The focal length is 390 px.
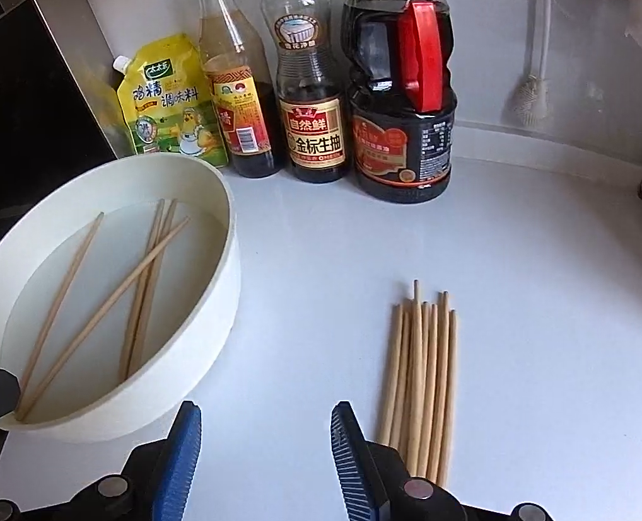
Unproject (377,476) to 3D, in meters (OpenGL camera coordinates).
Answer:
(0.014, -0.048, -0.078)

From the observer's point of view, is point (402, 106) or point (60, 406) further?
point (402, 106)

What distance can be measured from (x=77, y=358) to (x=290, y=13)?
343 millimetres

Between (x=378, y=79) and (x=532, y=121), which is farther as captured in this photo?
(x=532, y=121)

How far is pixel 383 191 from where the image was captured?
0.378 m

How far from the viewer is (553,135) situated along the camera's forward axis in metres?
0.386

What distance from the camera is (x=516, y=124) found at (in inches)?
15.53

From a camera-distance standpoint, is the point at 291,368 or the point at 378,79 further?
the point at 378,79

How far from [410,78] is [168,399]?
315mm

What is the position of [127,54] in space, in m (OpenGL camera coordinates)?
(-0.222, 0.268, -0.390)

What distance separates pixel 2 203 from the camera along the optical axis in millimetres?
491

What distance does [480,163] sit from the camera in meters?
0.423

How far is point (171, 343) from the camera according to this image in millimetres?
205

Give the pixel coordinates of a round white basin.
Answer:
[222, 300]

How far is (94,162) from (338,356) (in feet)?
1.267

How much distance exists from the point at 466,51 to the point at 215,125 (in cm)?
29.6

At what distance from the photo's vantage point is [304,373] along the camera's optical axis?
0.272 m

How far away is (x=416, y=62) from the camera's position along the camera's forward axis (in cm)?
28.6
